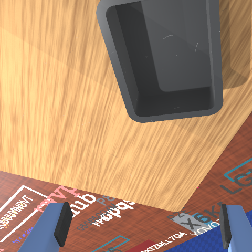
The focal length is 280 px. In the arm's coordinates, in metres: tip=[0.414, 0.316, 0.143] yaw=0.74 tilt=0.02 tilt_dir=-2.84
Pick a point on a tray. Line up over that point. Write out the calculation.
Tray: pixel (164, 56)
Going straight down, the gripper lands at: (160, 51)
Gap right in the picture ~ 0.004 m
Gap up in the picture ~ -0.005 m
Picture right, in the arm's axes = (cos(yaw), sin(yaw)) = (cos(0.74), sin(0.74)) = (0.738, 0.674)
Picture up, in the arm's axes = (-sin(yaw), cos(yaw)) = (-0.674, 0.738)
Move = gap right * picture right + gap up * picture up = 0.004 * (0.738, 0.674) + (-0.005) * (-0.674, 0.738) = (0.006, -0.001) m
Target = tip + move = (0.414, 0.316) + (0.006, -0.001) = (0.420, 0.315) m
Distance to move = sqrt(0.006**2 + (-0.001)**2) = 0.006 m
Lined up before the move (within 0.02 m)? 0.006 < 0.02, so yes
